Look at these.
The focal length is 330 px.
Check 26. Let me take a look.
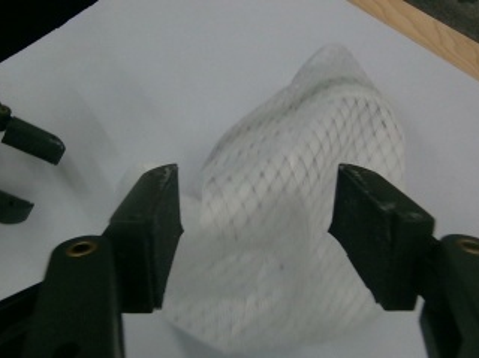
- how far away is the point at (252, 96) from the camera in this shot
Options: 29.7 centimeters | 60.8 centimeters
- 29.7 centimeters
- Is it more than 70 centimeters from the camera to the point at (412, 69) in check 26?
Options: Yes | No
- No
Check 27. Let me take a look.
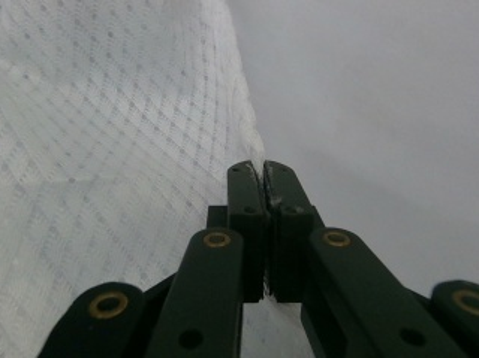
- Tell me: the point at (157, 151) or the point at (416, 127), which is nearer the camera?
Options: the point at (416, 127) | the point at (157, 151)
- the point at (416, 127)
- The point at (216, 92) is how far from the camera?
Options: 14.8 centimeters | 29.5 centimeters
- 14.8 centimeters
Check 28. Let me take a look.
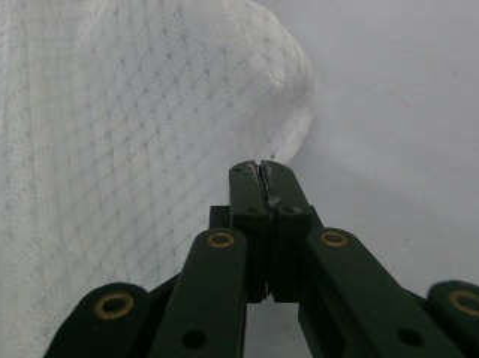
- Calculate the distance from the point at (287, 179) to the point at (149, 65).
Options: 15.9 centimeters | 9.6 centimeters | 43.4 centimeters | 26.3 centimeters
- 9.6 centimeters
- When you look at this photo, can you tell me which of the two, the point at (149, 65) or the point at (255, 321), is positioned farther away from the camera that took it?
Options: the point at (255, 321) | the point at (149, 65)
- the point at (149, 65)
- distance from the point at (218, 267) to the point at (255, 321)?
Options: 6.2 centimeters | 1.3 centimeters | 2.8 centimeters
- 6.2 centimeters
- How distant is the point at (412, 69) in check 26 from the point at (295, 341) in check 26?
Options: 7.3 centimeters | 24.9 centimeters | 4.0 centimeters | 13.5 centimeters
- 24.9 centimeters
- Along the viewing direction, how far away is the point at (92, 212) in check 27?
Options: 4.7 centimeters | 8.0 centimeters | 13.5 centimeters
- 13.5 centimeters
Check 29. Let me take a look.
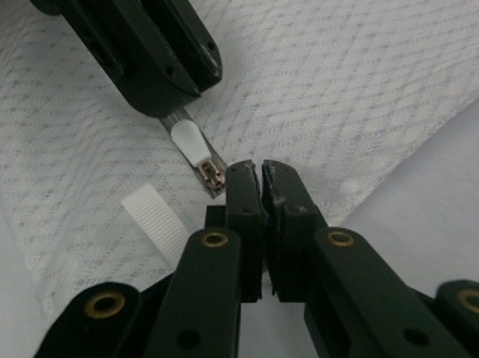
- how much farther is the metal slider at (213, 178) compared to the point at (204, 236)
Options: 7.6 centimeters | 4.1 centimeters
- 4.1 centimeters
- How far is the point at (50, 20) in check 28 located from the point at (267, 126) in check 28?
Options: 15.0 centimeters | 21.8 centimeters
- 15.0 centimeters
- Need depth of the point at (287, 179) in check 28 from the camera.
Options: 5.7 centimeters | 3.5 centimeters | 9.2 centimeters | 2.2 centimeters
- 9.2 centimeters
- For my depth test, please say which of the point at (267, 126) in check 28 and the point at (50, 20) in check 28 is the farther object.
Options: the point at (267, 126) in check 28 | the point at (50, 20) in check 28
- the point at (50, 20) in check 28
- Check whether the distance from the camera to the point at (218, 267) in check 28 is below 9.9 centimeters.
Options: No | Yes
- Yes
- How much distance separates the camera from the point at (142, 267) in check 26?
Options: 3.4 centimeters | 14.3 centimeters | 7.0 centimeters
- 7.0 centimeters
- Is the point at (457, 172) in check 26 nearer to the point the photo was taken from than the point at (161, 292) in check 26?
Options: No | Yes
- No
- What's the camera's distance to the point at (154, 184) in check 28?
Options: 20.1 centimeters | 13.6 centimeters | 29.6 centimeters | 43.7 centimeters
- 13.6 centimeters
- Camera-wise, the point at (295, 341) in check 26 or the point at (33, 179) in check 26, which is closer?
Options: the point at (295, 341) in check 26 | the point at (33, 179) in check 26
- the point at (295, 341) in check 26
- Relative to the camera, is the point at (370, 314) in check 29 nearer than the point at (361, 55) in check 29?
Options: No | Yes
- Yes
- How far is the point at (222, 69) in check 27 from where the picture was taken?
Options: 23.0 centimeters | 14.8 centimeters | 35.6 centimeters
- 14.8 centimeters
